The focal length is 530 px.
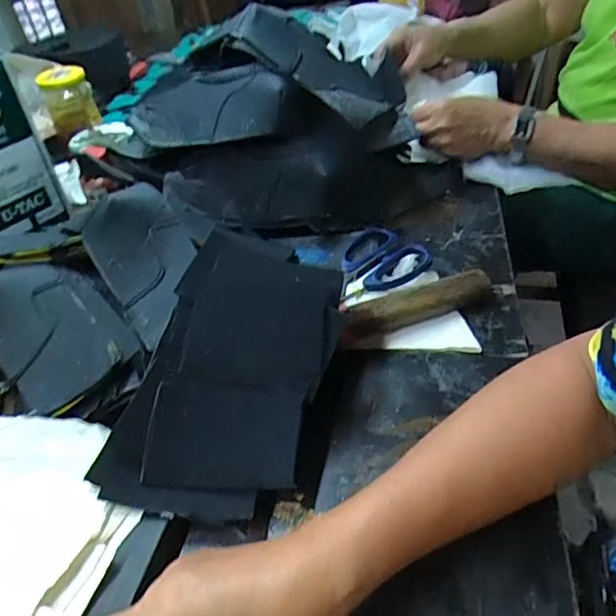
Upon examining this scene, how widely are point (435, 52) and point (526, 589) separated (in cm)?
78.8

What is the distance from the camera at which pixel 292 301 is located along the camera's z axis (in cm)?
43.0

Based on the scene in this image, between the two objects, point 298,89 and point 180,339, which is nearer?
point 180,339

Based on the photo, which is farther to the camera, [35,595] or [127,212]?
[127,212]

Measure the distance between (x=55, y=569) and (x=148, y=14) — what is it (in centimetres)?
260.4

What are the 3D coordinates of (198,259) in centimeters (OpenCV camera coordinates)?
(-9.4, -4.2, 45.8)

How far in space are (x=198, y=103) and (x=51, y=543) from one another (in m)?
0.440

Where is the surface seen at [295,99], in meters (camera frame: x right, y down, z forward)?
(-0.013, -0.216, 0.551)

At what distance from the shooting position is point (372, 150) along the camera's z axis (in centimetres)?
61.3

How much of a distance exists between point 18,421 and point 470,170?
22.70 inches

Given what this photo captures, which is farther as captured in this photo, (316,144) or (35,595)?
(316,144)

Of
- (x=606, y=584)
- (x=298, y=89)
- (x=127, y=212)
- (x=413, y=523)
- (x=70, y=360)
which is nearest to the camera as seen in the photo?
(x=413, y=523)

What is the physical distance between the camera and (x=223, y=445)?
0.383 m

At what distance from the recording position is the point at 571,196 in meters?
0.769

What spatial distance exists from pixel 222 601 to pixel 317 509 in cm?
13.0

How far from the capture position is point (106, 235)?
475 millimetres

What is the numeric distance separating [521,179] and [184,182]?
16.16 inches

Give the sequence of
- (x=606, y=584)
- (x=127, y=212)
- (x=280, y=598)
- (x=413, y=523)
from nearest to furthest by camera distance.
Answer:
(x=280, y=598) < (x=413, y=523) < (x=606, y=584) < (x=127, y=212)

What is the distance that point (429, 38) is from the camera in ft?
2.663

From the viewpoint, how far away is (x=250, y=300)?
43.8 centimetres

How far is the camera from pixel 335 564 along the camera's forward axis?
0.905ft

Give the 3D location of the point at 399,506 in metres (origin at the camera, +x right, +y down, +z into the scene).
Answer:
(0.051, 0.110, 0.294)

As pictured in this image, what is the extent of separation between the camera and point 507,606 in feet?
1.042
